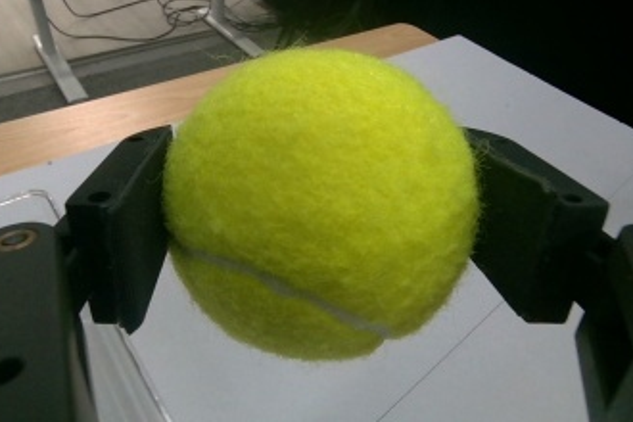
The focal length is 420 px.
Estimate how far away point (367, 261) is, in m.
0.077
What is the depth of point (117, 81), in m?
1.675
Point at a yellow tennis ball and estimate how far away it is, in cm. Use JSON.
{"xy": [321, 192], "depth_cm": 7.6}
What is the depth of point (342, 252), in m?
0.077
